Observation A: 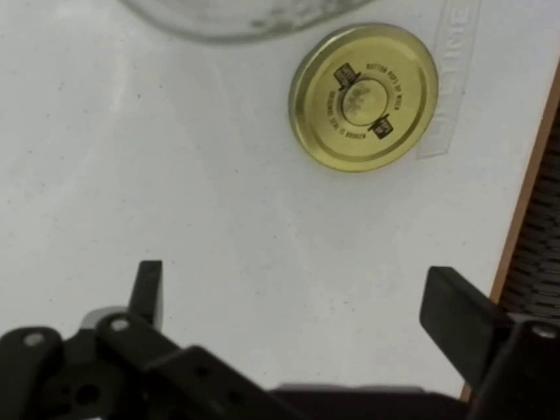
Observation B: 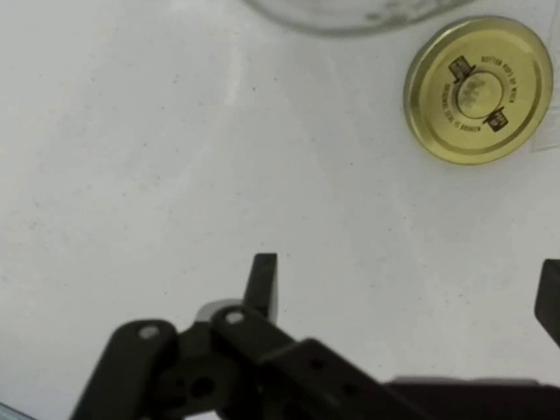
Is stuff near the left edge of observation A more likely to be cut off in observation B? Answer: No.
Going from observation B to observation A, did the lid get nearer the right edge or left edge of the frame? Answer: Left edge.
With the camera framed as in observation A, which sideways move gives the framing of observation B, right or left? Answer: Left.
